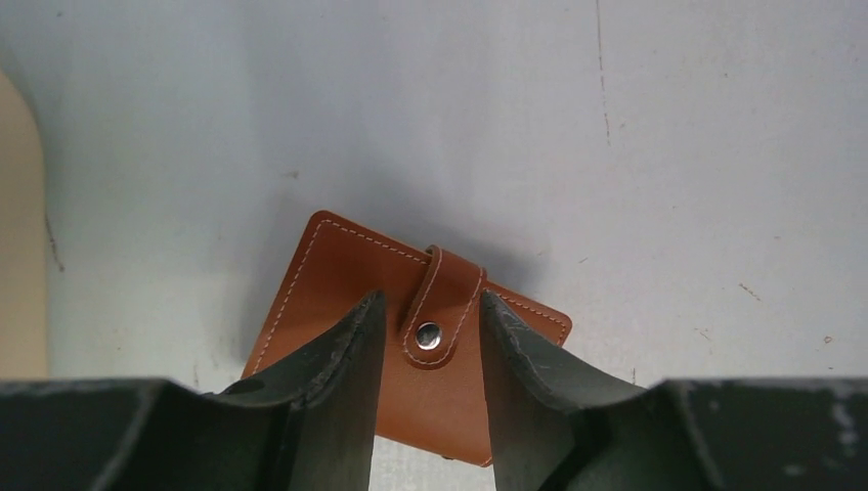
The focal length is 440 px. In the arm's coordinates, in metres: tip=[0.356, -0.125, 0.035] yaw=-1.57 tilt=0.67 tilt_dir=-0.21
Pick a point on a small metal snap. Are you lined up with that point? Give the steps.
Small metal snap: pixel (429, 332)
Going straight down, the gripper lands at: (429, 294)
Offset right in the image ≈ -0.001 m
Offset up in the image ≈ -0.015 m
Image right, in the arm's axes = (cos(yaw), sin(yaw)) = (cos(-1.57), sin(-1.57)) = (0.001, -1.000)
Image up, in the arm's axes = (-sin(yaw), cos(yaw)) = (1.000, 0.001)
Move = offset right × image right + offset up × image up = -0.001 × (0.001, -1.000) + (-0.015) × (1.000, 0.001) = (-0.015, 0.001) m
Target = tip + move = (0.356, -0.125) + (-0.015, 0.001) = (0.341, -0.124) m
Distance to move = √((-0.015)² + 0.001²) = 0.015 m
Lined up (within 0.02 m)? 0.015 < 0.02, so yes
